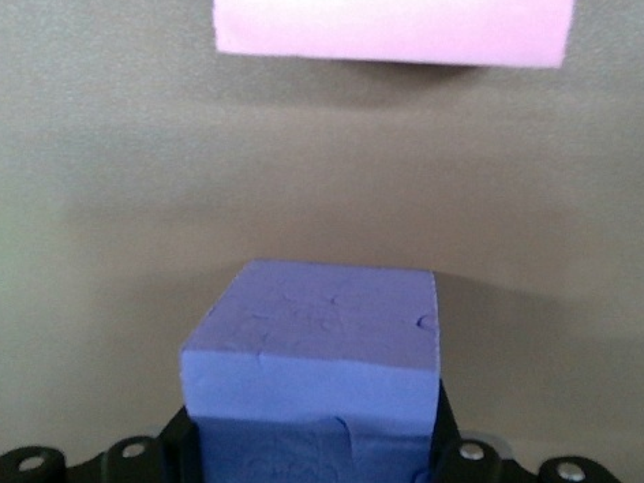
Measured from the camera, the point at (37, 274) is 0.203 metres away.
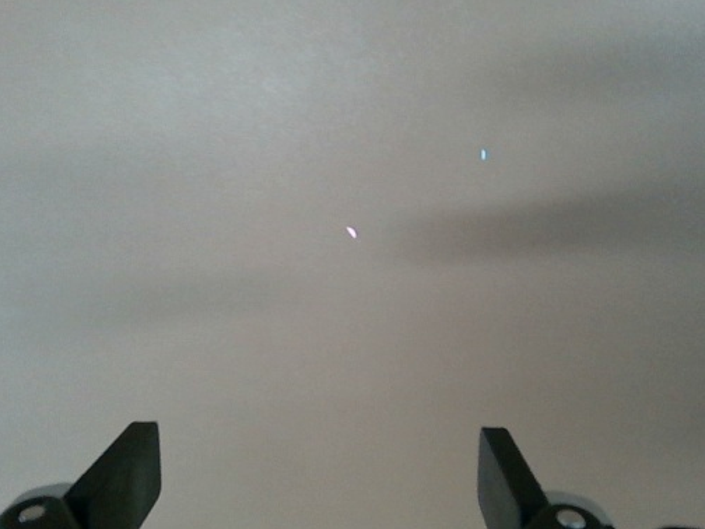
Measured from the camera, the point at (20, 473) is 0.499 metres away.
